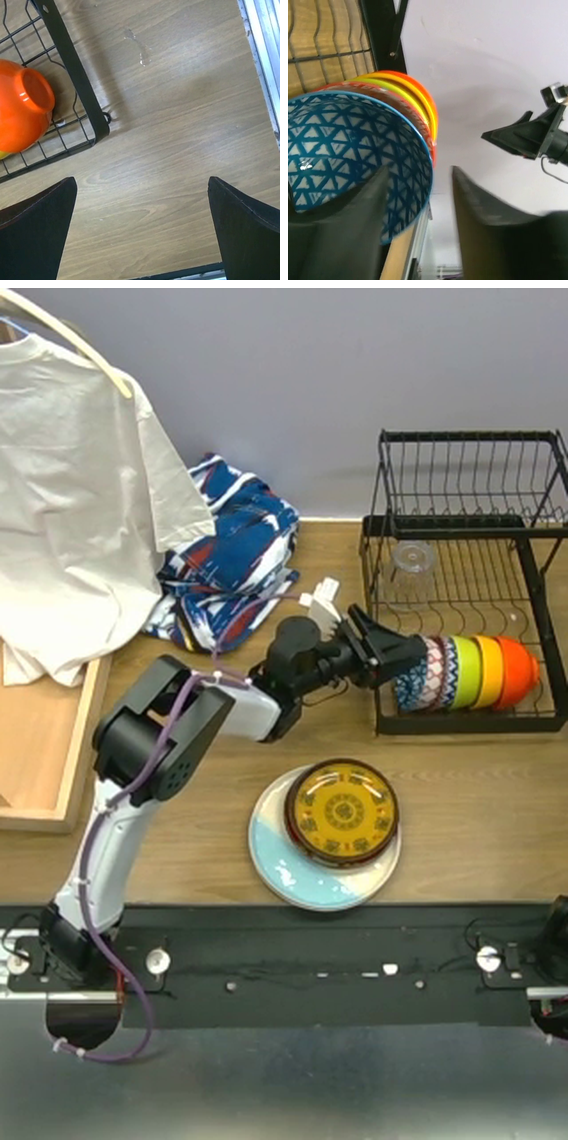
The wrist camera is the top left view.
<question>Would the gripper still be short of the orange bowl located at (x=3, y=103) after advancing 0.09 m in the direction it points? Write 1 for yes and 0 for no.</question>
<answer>1</answer>
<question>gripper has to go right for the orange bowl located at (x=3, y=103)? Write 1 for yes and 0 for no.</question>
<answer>0</answer>
